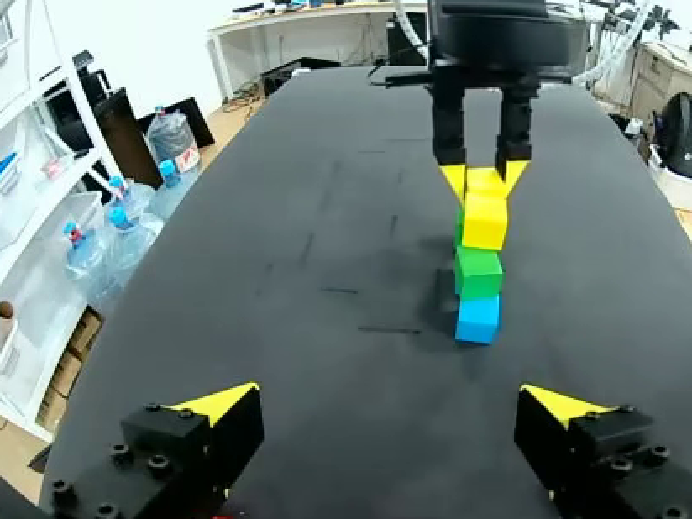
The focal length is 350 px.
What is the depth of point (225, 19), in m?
2.263
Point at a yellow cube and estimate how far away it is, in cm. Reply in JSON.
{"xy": [484, 212], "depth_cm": 24.2}
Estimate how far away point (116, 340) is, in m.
0.283
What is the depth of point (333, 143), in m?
0.496
